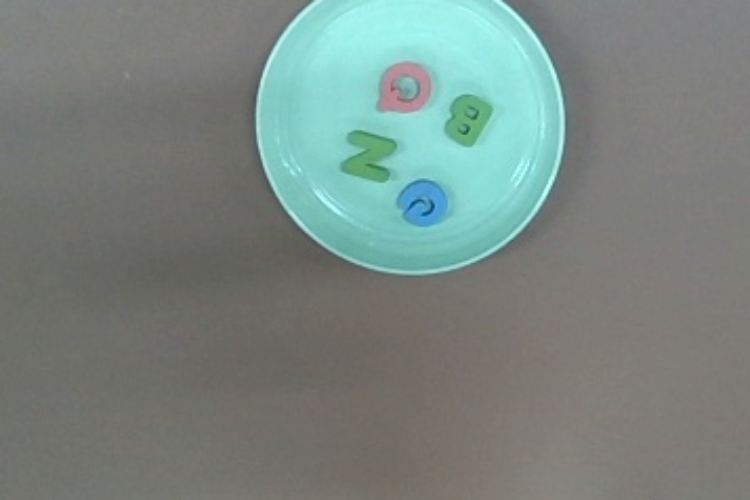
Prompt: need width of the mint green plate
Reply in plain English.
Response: That'd be about 19.7 cm.

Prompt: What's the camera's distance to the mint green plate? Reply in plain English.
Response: It's roughly 53.6 cm from the lens.

